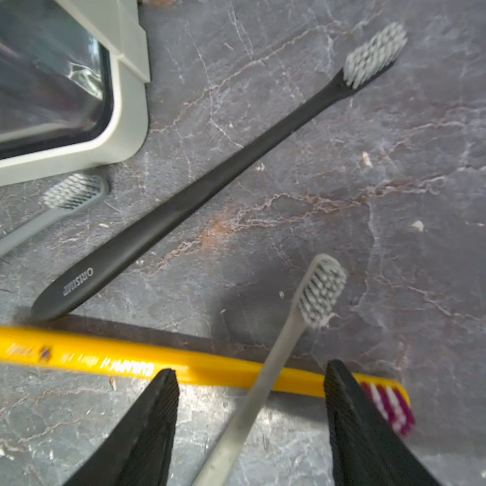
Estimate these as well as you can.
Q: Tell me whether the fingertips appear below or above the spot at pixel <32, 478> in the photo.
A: Above
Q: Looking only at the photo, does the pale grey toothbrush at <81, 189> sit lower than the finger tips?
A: No
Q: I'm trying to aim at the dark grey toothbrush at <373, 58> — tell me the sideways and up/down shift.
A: Right by 47 millimeters / up by 98 millimeters
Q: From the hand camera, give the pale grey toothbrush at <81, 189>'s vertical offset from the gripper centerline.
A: Up by 53 millimeters
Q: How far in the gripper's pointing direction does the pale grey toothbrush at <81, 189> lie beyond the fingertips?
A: Approx. 46 millimeters
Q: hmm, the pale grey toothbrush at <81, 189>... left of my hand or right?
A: Left
